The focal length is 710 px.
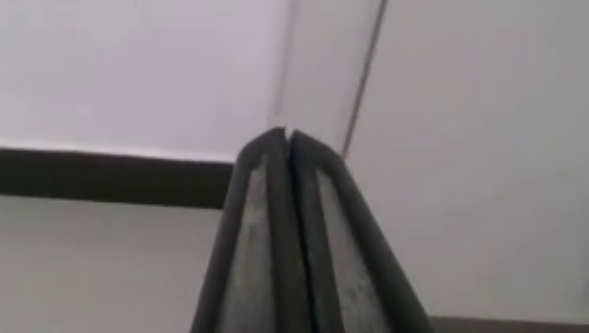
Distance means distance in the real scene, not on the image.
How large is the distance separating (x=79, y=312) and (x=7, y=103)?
0.725ft

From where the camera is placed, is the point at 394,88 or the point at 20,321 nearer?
the point at 394,88

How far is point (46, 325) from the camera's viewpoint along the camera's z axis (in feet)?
2.09

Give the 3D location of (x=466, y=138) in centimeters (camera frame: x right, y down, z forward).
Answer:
(10.9, -1.8, 46.7)

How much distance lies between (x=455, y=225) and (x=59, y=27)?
1.301 feet

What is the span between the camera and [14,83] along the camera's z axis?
2.197 feet

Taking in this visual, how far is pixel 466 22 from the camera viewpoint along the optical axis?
0.41 m

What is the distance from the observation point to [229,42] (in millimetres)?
673

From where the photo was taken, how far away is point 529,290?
0.58 m

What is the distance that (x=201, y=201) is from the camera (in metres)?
0.77

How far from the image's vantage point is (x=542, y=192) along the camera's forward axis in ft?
1.67

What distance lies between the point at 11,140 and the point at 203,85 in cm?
20.9

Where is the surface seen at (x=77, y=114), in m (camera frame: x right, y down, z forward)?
(-0.224, -0.053, 0.699)

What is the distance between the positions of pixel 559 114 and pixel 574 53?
0.04m

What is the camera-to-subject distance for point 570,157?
1.614 ft

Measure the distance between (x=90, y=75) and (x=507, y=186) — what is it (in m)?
0.40

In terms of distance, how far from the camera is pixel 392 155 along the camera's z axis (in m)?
0.47

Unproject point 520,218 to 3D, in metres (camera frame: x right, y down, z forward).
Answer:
(0.162, 0.038, 0.525)

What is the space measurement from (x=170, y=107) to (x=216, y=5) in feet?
0.40

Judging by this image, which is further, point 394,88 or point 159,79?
point 159,79
